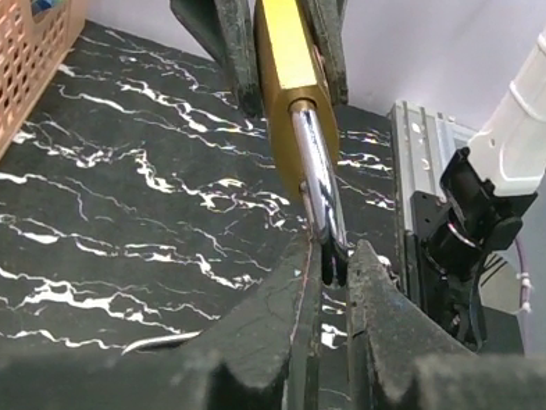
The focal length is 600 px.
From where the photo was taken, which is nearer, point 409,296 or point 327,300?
point 327,300

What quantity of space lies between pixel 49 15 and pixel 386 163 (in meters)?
0.417

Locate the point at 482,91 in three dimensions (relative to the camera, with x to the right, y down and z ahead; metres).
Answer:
(0.305, -0.165, 0.835)

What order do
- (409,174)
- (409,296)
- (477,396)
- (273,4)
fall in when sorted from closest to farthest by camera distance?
(477,396) → (273,4) → (409,296) → (409,174)

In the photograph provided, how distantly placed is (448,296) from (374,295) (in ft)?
1.792

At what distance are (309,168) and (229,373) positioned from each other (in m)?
0.095

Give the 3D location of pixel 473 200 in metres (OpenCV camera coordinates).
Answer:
(0.191, -0.004, 0.554)

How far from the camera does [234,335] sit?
87 mm

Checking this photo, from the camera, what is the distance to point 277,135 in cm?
15.4

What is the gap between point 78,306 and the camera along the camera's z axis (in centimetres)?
50.4

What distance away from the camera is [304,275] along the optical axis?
11.4cm

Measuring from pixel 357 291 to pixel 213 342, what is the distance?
3.0 centimetres

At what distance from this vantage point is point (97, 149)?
0.628 metres

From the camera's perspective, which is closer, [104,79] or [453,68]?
[104,79]

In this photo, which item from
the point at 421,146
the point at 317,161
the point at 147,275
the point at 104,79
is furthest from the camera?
the point at 421,146

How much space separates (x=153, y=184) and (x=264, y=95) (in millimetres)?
472

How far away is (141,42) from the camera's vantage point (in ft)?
2.542

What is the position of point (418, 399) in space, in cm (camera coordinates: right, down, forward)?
(0.9, 1.1, 3.5)

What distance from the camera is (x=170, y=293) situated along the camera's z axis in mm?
536

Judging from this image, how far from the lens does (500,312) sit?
2.085ft

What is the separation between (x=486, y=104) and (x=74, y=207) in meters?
0.590

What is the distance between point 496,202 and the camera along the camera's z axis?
21.40 inches

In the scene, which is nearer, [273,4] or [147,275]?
[273,4]
